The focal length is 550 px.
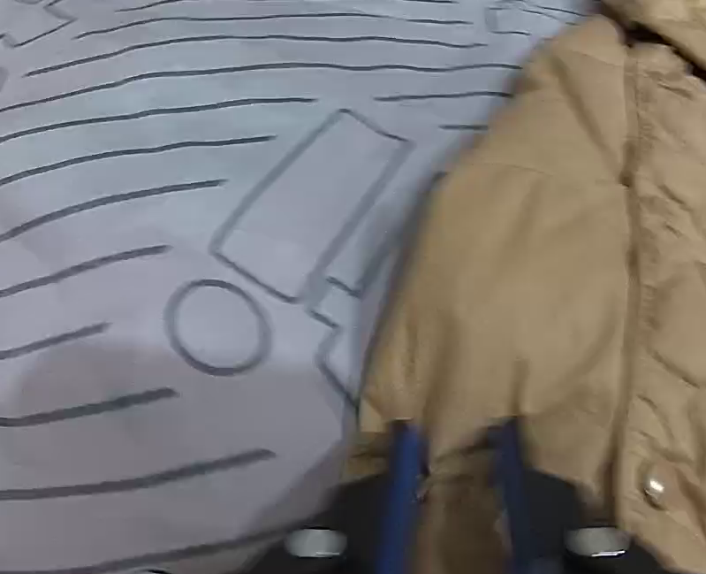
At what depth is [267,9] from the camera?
223 millimetres

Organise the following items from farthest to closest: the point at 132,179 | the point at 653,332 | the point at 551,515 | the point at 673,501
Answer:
the point at 132,179 > the point at 653,332 > the point at 673,501 > the point at 551,515

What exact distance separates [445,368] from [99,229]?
0.361 ft

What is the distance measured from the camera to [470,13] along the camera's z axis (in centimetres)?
25.4

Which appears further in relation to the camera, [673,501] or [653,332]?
[653,332]

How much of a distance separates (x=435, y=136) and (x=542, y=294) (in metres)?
0.086

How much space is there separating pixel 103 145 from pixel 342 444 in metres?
0.124

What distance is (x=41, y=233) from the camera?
150 mm

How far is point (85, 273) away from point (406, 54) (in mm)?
158

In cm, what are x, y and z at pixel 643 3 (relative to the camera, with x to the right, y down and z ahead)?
(14.4, -15.3, 23.0)

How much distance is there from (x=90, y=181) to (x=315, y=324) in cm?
8.7

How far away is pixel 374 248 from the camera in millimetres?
172

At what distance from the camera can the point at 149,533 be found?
0.390ft

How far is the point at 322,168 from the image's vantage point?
0.601 feet

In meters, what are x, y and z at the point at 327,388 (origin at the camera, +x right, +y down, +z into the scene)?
(-0.007, 0.027, 0.148)

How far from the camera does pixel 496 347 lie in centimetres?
13.3

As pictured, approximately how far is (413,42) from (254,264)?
135 millimetres

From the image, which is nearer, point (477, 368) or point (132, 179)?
point (477, 368)

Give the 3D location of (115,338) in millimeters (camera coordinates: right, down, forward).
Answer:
(-67, 13, 142)

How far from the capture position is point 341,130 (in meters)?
0.193

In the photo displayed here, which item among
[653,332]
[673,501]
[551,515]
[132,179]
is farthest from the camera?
[132,179]

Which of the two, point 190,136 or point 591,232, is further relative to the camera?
point 190,136

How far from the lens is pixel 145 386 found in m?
0.137
